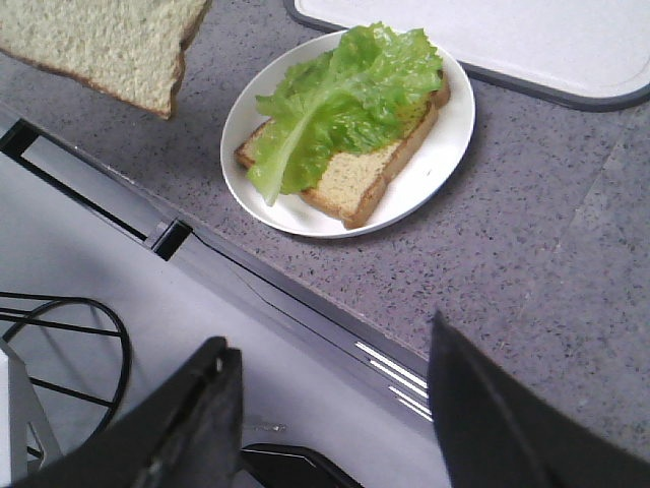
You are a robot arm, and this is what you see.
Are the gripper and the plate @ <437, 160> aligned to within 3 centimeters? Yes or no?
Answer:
no
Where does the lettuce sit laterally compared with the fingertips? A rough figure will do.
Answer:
right 1 centimeter
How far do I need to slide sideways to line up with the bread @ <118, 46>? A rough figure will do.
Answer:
left 12 centimeters
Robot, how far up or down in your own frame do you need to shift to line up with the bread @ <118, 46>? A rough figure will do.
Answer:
up 7 centimeters
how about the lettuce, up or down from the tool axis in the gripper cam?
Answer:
up
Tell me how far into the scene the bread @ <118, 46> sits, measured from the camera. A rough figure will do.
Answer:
28 centimeters
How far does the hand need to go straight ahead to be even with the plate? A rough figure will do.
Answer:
23 centimeters
